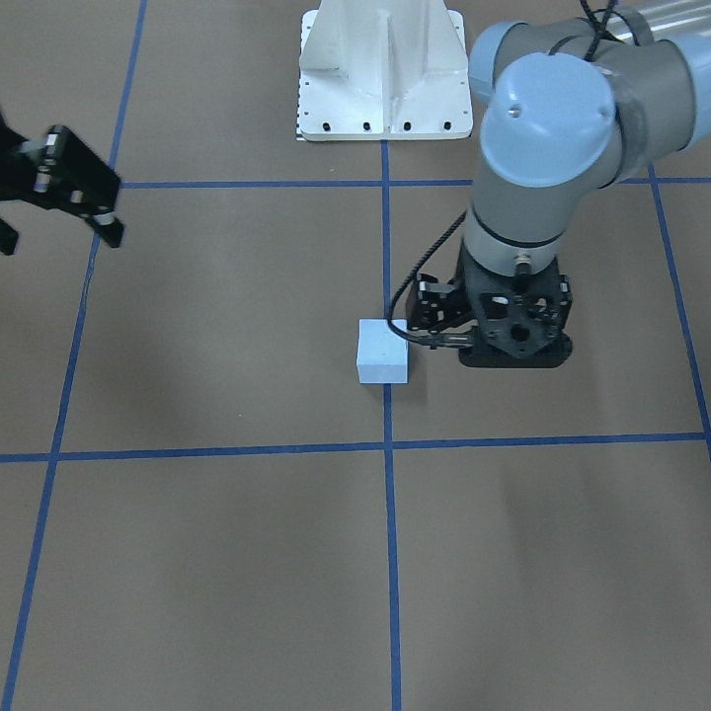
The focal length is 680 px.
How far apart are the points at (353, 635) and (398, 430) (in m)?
0.239
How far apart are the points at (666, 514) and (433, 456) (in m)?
0.287
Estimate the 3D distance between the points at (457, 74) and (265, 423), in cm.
62.6
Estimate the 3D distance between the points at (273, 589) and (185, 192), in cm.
56.6
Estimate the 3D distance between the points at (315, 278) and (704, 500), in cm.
57.2
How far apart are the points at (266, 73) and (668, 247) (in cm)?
67.2
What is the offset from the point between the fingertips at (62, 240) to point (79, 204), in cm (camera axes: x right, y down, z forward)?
4.3, -1.5, -5.8
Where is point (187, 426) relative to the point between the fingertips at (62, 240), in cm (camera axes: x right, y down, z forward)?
-1.2, 17.4, 30.1
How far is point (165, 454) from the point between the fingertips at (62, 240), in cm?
35.1
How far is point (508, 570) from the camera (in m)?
0.781
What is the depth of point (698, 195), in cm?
101.6
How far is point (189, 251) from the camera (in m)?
0.931
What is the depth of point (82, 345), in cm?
87.3
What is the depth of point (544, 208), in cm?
44.7
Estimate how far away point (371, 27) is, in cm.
92.2
